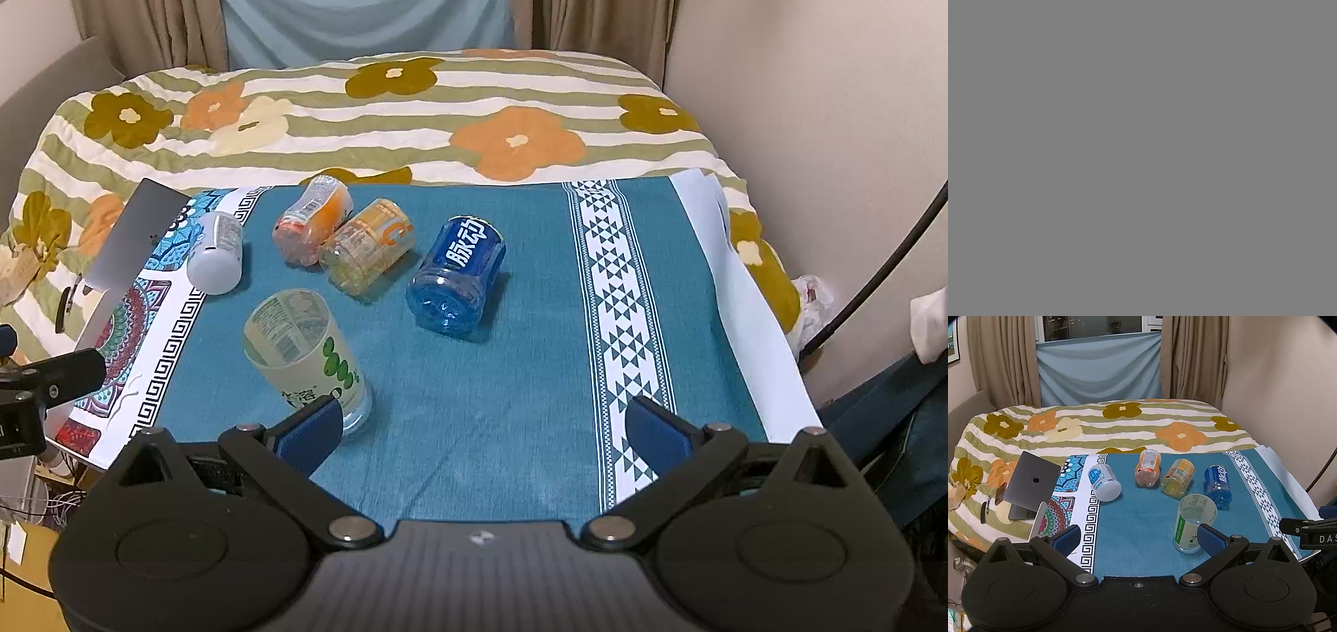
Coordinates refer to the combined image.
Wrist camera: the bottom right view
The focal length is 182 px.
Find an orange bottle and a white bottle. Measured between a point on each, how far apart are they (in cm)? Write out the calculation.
Orange bottle: at (1147, 471), depth ≈ 40.1 cm
White bottle: at (1105, 482), depth ≈ 36.9 cm
Gap in the image plane ≈ 9.2 cm
Depth gap = 40.1 - 36.9 = 3.2 cm
Total distance = √(gap in the image plane² + depth gap²) = √(9.2² + 3.2²) = 9.7 cm
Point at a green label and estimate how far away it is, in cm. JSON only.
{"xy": [1180, 529], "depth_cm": 27.8}
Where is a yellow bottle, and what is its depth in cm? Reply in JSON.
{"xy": [1178, 477], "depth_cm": 37.9}
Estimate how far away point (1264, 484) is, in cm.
43.7
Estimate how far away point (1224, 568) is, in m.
0.066
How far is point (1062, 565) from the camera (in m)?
0.066
